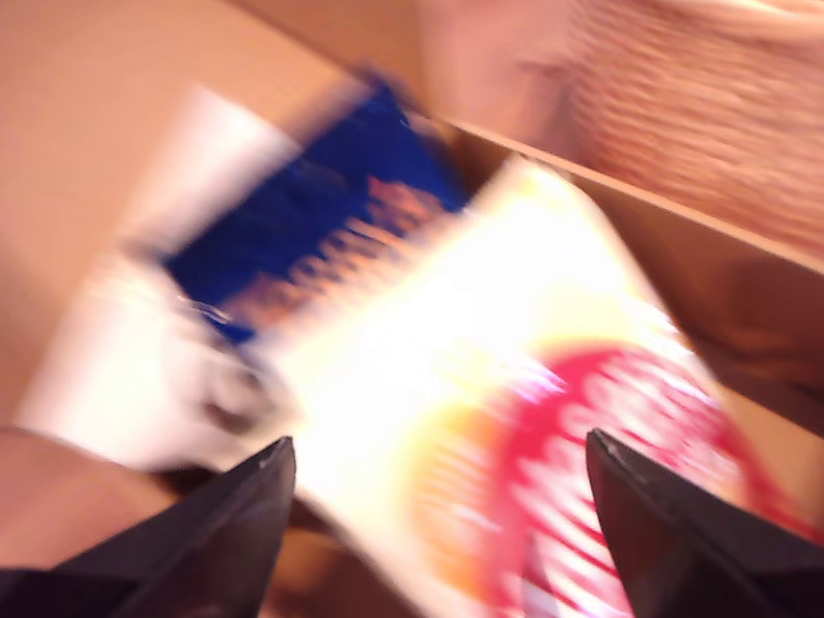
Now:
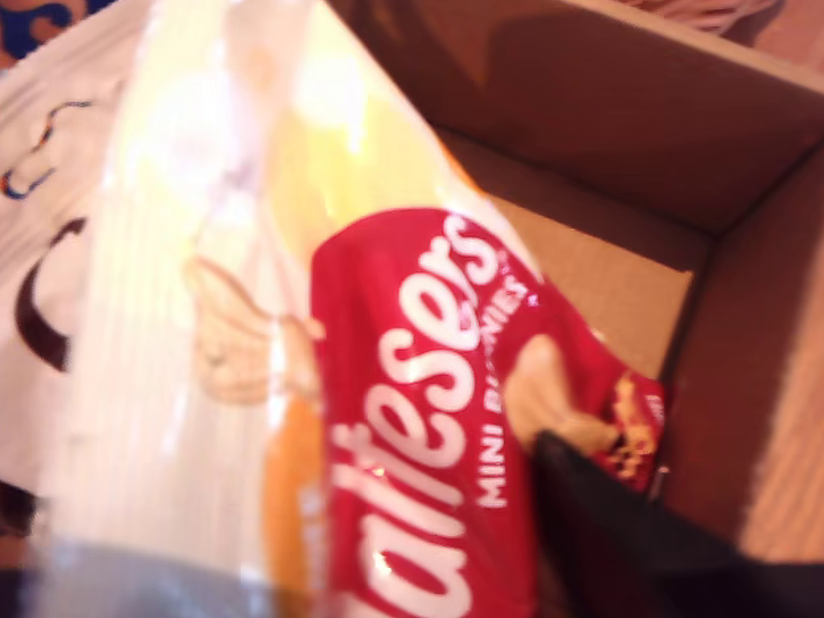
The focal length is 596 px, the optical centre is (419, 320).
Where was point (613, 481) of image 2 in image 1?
on the gripper
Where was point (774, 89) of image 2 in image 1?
out of view
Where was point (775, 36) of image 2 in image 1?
out of view
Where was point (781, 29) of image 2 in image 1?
out of view
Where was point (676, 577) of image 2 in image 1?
on the gripper
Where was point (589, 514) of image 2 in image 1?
on the gripper
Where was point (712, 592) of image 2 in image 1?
on the gripper
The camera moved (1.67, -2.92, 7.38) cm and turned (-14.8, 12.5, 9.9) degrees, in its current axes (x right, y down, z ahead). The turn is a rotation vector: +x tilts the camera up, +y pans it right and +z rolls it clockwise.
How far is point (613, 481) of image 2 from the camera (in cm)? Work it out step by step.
Match in image 1: it moves with the camera, so can't triangulate
Estimated depth ~ 10.4 cm
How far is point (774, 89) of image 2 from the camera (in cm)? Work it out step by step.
Match in image 1: out of view, so can't triangulate
Estimated depth ~ 13.3 cm
